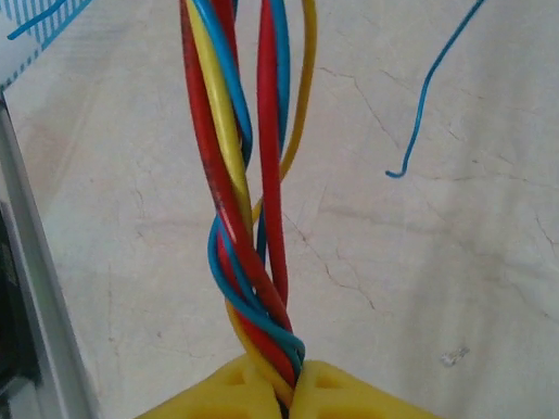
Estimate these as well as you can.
Find the distance between the point at (169, 404) and the point at (3, 391). Use centimetres. Leave out the unit. -> 26
Depth-wise, the point at (114, 300) or the point at (282, 385): which comes first? -> point at (282, 385)
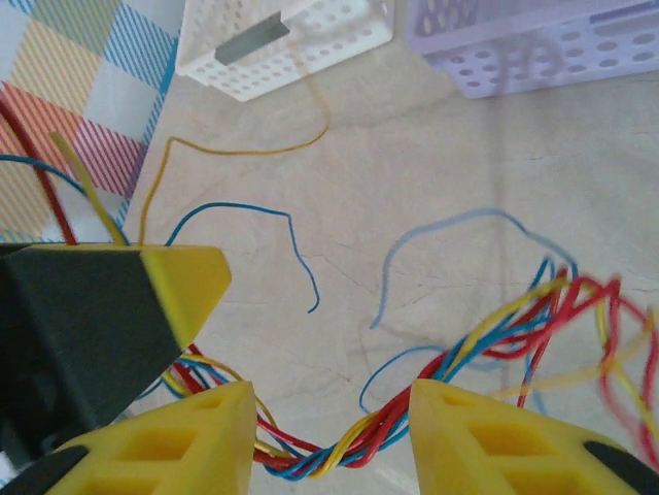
Find the distance between the point at (151, 149) and the point at (40, 92). Use centimetres. Leave out the unit. -> 15
Depth-wise, the point at (151, 149) or the point at (289, 291): which comes first? -> point at (289, 291)
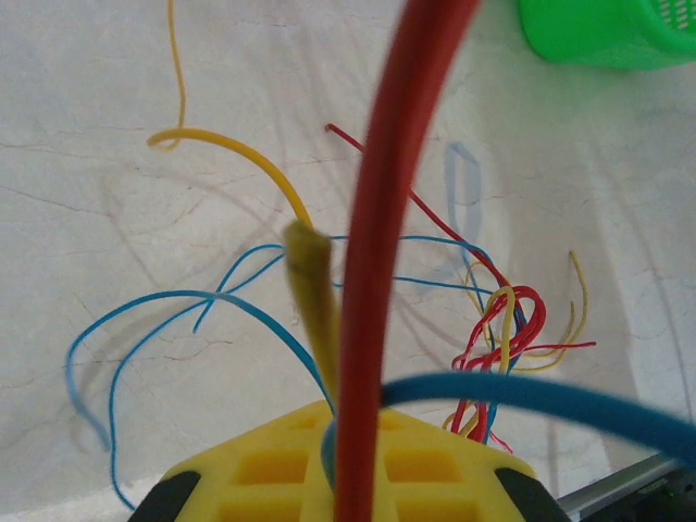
Find the distance between the point at (309, 372) and the point at (454, 165). Use centimetres. Leave out the unit. -> 17
Depth-wise, the point at (309, 372) or the point at (100, 421): which comes first? -> point at (100, 421)
